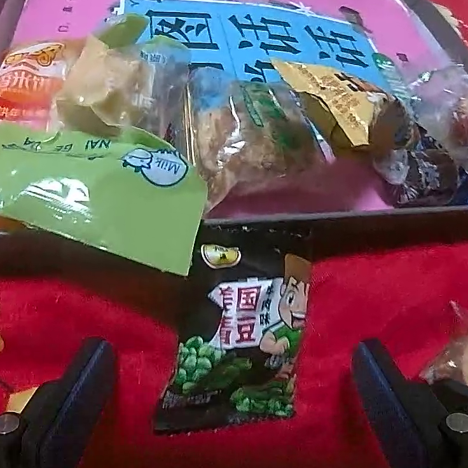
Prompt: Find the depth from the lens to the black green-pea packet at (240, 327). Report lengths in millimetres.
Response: I'd say 108 millimetres.

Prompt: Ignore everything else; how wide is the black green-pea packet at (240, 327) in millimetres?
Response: Close to 37 millimetres.

